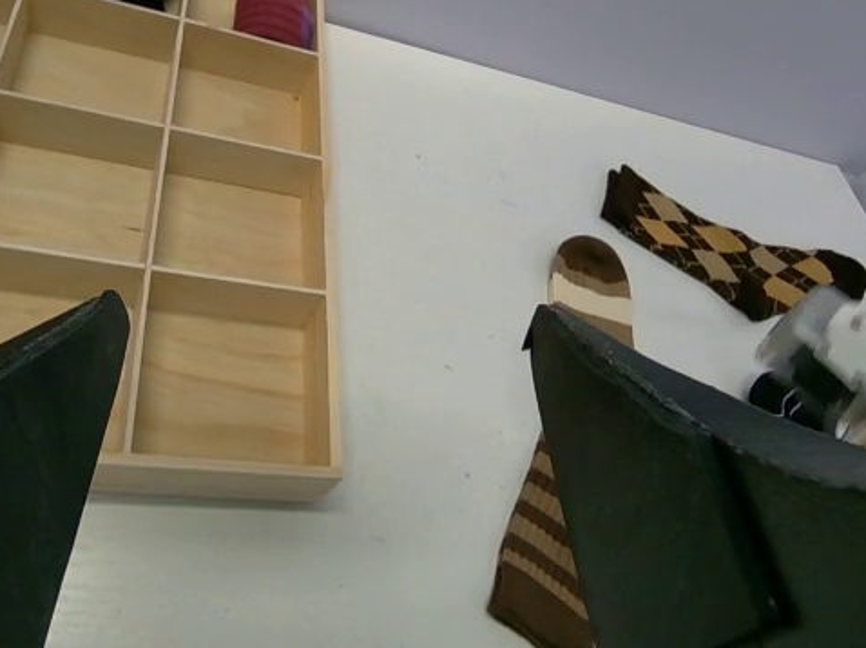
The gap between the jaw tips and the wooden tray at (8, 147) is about 15.5 in.
